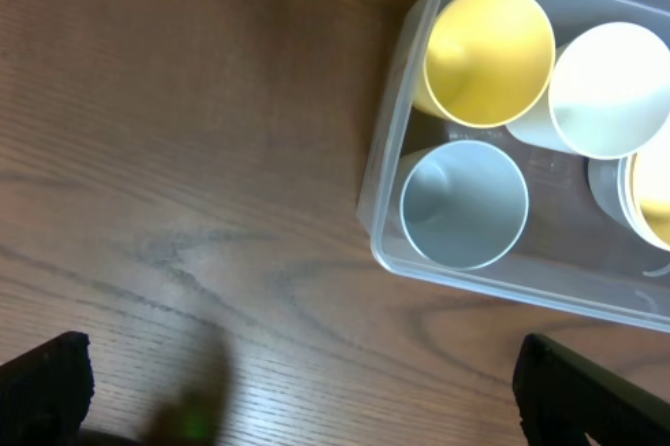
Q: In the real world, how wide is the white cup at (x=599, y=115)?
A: Roughly 7.1 centimeters
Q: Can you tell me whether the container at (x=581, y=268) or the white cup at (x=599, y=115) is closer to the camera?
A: The white cup
